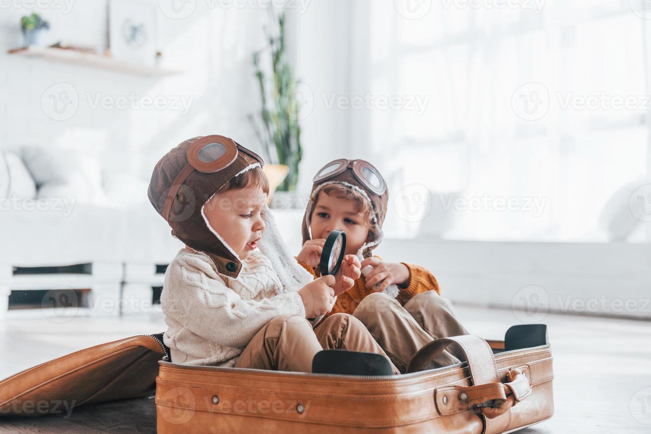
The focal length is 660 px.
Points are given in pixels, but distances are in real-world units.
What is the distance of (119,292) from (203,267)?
93.5 inches

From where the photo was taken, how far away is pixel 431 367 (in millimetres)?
1163

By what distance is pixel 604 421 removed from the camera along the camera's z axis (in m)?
1.29

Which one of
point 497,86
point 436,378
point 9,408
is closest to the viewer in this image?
point 436,378

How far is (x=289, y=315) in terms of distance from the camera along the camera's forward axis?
1.04m

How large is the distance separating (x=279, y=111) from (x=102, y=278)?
6.80ft

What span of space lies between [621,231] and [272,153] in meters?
2.57

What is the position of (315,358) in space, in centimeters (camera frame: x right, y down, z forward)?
(-1, 20, 91)

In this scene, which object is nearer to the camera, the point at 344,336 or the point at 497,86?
the point at 344,336

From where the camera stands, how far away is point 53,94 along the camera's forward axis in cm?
393

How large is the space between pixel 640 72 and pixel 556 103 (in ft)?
1.61

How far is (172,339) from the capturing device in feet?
3.53

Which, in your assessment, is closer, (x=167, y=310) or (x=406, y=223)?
(x=167, y=310)

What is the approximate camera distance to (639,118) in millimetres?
3471

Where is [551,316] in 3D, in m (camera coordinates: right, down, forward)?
(1.16, 0.51, 3.36)

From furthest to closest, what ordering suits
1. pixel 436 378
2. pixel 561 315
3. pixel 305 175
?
pixel 305 175, pixel 561 315, pixel 436 378

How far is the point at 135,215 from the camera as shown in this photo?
3.30 metres

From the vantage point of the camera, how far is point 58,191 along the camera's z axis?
3.29m

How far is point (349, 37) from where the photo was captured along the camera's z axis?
522cm

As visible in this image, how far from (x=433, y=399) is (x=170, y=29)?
404 centimetres

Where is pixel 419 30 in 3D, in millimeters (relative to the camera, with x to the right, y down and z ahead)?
(660, -1309, 4609)

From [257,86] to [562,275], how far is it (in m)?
2.59

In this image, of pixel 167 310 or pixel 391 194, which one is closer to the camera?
pixel 167 310
